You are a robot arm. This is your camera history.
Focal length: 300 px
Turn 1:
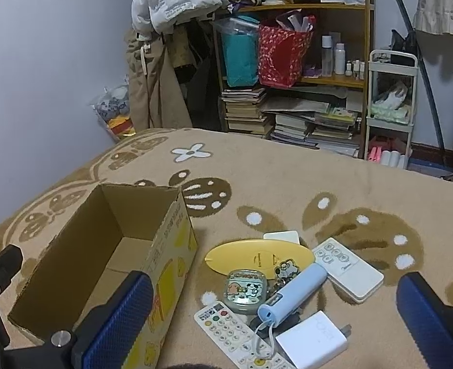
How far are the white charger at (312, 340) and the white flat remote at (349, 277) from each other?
106mm

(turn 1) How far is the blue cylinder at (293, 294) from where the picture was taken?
316mm

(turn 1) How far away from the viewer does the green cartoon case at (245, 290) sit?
352mm

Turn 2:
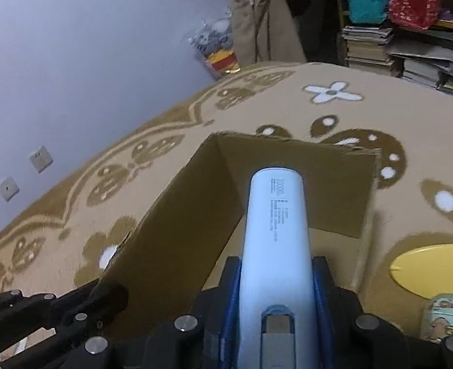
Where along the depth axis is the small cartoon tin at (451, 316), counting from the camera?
163mm

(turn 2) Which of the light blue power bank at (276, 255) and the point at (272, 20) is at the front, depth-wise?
The light blue power bank at (276, 255)

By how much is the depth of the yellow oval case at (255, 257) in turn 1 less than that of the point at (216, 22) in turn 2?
885mm

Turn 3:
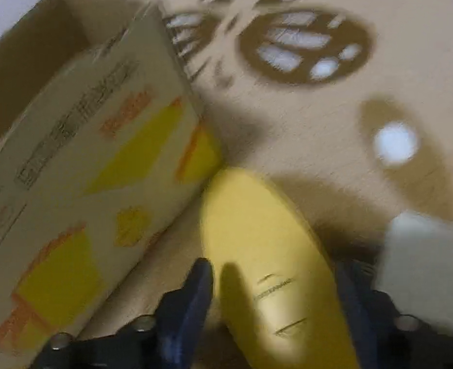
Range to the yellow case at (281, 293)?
107mm

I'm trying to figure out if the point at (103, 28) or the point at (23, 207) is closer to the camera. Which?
The point at (23, 207)

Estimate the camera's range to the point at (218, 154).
169mm

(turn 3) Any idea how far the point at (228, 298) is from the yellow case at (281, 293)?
29mm

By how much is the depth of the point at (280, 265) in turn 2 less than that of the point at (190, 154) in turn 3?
43mm

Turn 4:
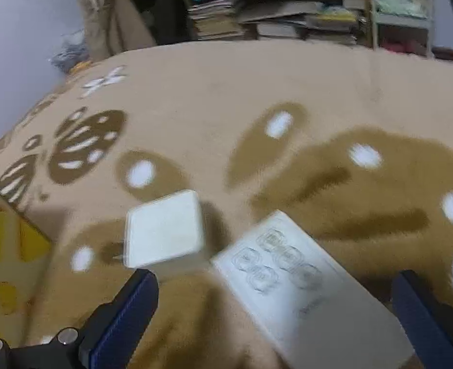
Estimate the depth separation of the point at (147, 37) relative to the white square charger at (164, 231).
939mm

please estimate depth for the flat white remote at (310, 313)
123mm

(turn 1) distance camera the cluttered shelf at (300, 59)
1091mm

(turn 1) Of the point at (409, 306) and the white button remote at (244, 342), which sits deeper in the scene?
The white button remote at (244, 342)

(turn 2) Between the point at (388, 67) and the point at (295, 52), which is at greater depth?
The point at (295, 52)

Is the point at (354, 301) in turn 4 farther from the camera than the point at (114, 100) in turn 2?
No

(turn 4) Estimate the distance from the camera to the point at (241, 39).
1043mm

